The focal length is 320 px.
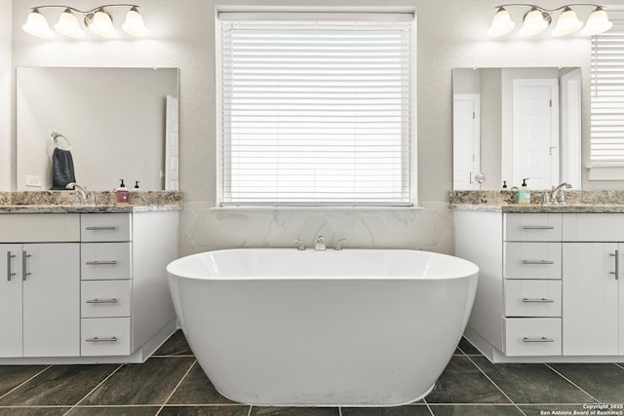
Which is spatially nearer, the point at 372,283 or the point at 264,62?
the point at 372,283

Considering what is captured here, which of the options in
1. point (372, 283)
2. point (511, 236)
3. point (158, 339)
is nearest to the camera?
point (372, 283)

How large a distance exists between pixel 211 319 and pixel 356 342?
62 cm

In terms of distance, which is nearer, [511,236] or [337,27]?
[511,236]

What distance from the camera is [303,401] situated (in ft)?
4.70

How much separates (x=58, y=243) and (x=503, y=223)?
2.39 metres

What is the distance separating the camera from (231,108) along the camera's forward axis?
2379mm

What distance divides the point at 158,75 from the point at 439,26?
6.68 feet

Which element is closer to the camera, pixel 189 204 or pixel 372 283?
pixel 372 283

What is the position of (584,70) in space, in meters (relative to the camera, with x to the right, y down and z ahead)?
(1.95, -0.98, 2.29)

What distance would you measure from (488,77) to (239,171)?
1.93 m

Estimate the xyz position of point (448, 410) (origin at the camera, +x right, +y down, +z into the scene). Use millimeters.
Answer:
(597, 884, 1397)

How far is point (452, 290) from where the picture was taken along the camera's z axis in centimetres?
134

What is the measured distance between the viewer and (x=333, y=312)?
4.36 ft

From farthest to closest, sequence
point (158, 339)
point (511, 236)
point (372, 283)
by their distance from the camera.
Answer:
point (158, 339) → point (511, 236) → point (372, 283)

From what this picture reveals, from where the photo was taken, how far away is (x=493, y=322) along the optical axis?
1.81m

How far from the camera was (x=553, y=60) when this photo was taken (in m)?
2.30

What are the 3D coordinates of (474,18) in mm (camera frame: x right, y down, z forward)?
(1163, -1355, 2297)

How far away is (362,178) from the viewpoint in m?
2.40

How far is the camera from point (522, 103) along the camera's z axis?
226 centimetres

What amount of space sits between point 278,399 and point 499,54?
8.61 ft

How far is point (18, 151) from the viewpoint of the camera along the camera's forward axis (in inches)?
88.4

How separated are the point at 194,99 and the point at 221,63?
0.35 metres
